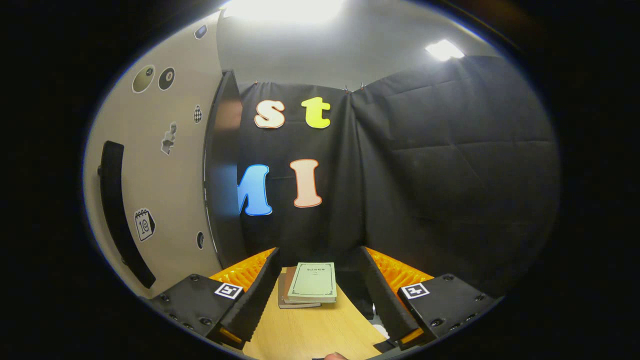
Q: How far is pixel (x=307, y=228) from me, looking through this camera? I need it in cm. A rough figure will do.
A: 90
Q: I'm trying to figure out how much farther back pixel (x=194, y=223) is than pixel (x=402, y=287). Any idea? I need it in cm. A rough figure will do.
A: 18
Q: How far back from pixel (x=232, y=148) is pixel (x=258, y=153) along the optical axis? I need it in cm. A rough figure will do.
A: 29
